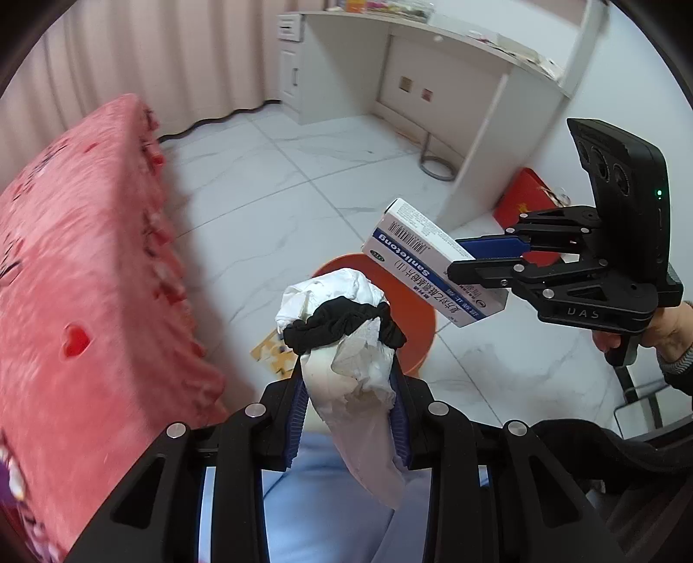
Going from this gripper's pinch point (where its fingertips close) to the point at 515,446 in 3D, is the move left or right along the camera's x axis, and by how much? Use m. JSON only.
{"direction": "right", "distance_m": 0.048}

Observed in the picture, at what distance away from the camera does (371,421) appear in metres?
0.084

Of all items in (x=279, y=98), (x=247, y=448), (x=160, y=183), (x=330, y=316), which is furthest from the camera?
(x=279, y=98)

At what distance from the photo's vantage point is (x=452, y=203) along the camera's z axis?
2.572ft

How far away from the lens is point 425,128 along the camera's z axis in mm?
1251

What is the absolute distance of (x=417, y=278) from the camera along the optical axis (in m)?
0.196

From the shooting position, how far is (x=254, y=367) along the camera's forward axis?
0.682 m

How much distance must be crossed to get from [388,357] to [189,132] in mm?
1862

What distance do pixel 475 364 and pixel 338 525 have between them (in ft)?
2.388

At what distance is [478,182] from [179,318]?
3.196 feet

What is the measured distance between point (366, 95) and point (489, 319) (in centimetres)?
147.0

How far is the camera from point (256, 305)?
768 mm

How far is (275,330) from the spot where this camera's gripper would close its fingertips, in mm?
635

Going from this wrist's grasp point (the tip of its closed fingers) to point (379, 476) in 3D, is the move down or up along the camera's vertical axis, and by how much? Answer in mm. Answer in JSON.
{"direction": "down", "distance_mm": 34}

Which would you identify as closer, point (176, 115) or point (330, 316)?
point (330, 316)

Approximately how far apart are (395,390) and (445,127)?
59.48 inches

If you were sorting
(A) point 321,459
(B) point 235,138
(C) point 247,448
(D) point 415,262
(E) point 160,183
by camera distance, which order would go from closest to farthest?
(C) point 247,448, (D) point 415,262, (A) point 321,459, (E) point 160,183, (B) point 235,138

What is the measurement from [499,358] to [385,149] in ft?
3.711

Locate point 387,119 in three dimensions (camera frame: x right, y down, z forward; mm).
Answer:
(275, -1139, 1406)

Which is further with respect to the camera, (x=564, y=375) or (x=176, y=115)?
(x=176, y=115)

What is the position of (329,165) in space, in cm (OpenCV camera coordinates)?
(-6.8, -60.7, 111.6)

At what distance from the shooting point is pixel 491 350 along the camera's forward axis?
76.8 centimetres

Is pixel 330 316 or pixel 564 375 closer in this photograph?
pixel 330 316

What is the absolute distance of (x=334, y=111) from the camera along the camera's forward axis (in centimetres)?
131.9

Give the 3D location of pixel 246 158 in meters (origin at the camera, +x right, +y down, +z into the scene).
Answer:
(-0.474, -0.678, 1.107)

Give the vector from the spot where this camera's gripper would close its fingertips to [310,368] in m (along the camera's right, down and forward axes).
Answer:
(-0.012, -0.010, -0.038)

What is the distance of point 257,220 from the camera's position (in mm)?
923
